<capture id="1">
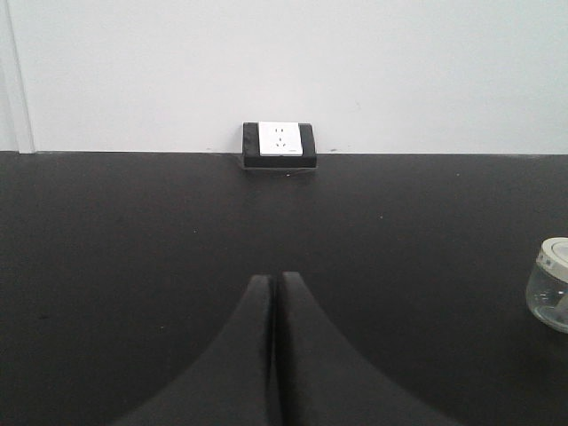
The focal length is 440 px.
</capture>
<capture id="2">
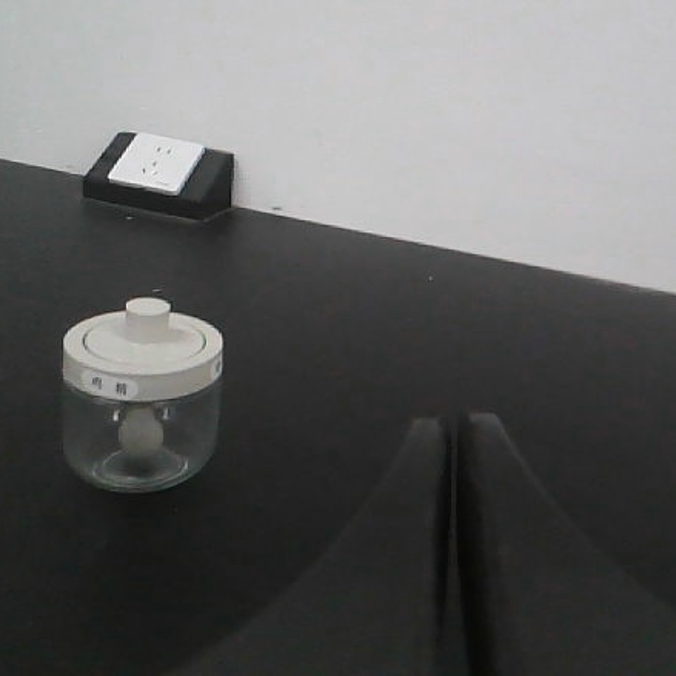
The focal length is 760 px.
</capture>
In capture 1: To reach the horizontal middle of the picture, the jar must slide left.
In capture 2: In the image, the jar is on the left.
